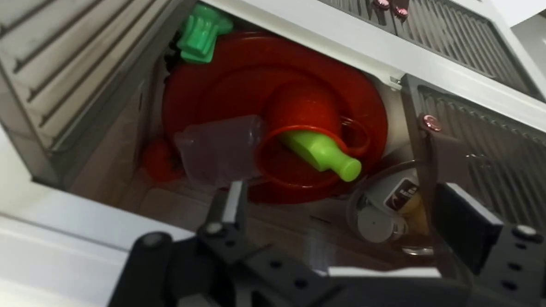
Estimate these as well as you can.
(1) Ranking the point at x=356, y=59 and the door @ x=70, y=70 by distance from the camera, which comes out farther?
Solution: point at x=356, y=59
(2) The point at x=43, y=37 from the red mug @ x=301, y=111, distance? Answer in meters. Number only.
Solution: 0.236
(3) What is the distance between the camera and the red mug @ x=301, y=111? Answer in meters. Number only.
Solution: 0.329
